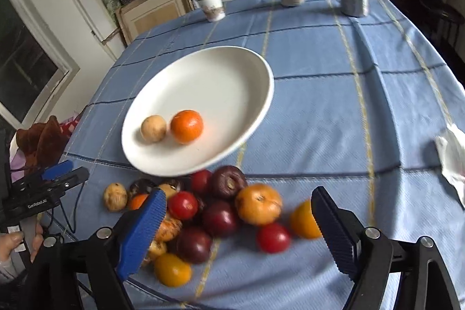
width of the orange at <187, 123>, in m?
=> 0.044
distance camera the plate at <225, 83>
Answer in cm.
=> 35.2
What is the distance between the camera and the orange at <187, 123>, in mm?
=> 269
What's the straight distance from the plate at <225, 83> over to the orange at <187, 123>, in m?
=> 0.118
